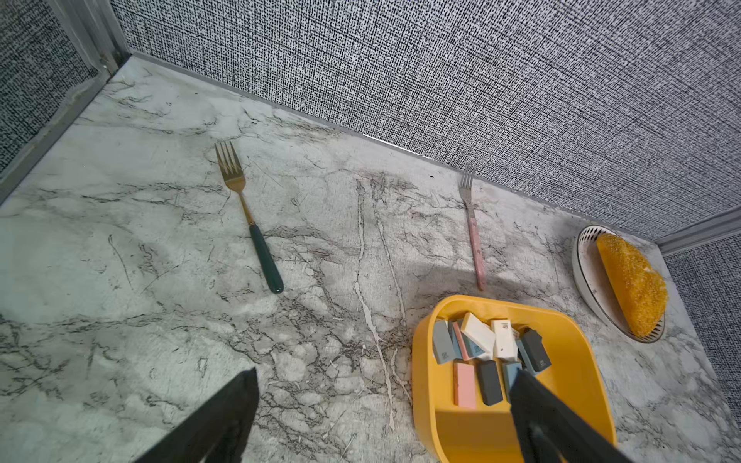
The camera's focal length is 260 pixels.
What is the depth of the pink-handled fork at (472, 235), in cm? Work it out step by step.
True span ≈ 20.5 cm
Edges: (464, 172), (480, 290)
Span in the image = √((480 - 464)² + (290 - 172)²) = 119 px
Depth = focal length · true span / span in the image = 260 · 20.5 / 119 = 44.8 cm
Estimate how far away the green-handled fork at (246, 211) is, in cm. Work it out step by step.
True span ≈ 20.4 cm
Edges: (221, 142), (277, 293)
Span in the image = √((277 - 221)² + (293 - 142)²) = 161 px
Depth = focal length · true span / span in the image = 260 · 20.4 / 161 = 32.9 cm
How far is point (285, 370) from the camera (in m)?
0.26
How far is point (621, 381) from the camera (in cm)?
41.2
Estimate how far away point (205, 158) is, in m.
0.32
